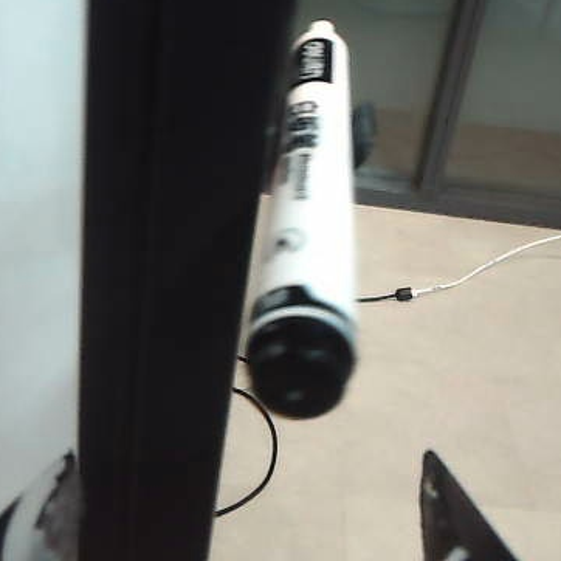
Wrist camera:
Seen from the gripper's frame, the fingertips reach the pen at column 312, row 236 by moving 0.7cm right, 2.3cm up and 2.0cm forward.
